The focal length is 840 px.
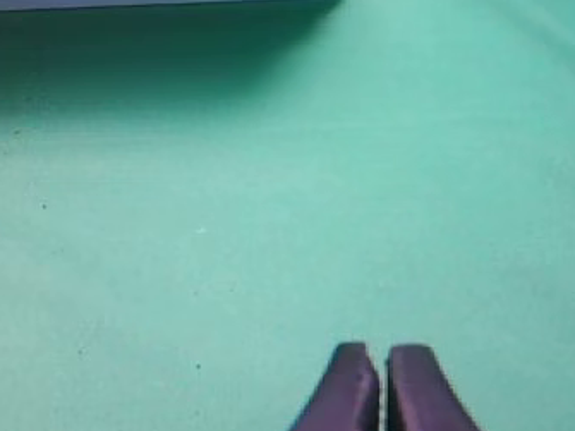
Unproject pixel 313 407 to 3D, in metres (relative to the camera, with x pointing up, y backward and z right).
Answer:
(-0.021, -0.096, 0.003)

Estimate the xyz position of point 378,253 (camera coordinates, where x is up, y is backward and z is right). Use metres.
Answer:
(-0.015, -0.326, 0.035)

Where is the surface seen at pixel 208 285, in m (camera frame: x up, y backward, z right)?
(-0.026, -0.322, -0.029)

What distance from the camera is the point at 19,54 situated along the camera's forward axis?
1.555 feet

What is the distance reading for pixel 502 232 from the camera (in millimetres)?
327

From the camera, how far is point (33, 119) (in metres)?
0.422

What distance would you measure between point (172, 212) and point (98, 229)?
0.029 metres

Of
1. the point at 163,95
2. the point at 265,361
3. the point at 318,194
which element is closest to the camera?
the point at 265,361

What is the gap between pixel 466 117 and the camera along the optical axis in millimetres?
390

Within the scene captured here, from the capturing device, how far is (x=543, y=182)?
0.347 m

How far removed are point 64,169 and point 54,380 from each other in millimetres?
120

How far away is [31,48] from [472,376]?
0.317 m

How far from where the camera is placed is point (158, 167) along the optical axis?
0.382 metres

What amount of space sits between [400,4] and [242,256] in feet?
0.731

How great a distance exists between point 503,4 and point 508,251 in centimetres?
21.0

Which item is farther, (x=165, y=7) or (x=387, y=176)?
(x=165, y=7)

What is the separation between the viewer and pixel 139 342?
305 mm

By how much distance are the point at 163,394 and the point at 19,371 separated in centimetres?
5.1

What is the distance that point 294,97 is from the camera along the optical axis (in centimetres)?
41.7

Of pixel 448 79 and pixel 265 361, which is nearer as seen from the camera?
pixel 265 361

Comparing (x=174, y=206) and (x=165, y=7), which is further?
(x=165, y=7)

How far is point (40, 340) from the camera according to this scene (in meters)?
0.311

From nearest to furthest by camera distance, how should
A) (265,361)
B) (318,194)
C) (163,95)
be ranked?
(265,361)
(318,194)
(163,95)
